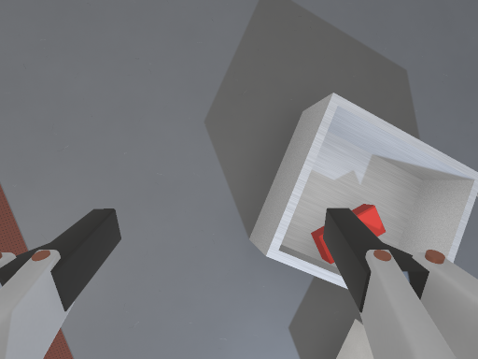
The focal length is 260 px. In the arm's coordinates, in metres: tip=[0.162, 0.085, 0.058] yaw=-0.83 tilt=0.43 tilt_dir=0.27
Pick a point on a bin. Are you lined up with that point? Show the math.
Bin: at (356, 177)
Going straight down, the gripper lands at: (205, 202)
Gap right in the image ≈ 0.147 m
Gap up in the image ≈ 0.021 m
Image right, in the arm's axes = (cos(yaw), sin(yaw)) = (cos(-0.83), sin(-0.83)) = (0.675, -0.738)
Image up, in the arm's axes = (-sin(yaw), cos(yaw)) = (0.738, 0.675)
Move = gap right · image right + gap up · image up = 0.147 · (0.675, -0.738) + 0.021 · (0.738, 0.675) = (0.115, -0.094) m
New position = tip + move = (0.162, 0.085) + (0.115, -0.094) = (0.277, -0.009) m
Distance to move = √(0.115² + (-0.094)²) = 0.149 m
Lined up (within 0.02 m)? 0.149 ≥ 0.02, so no
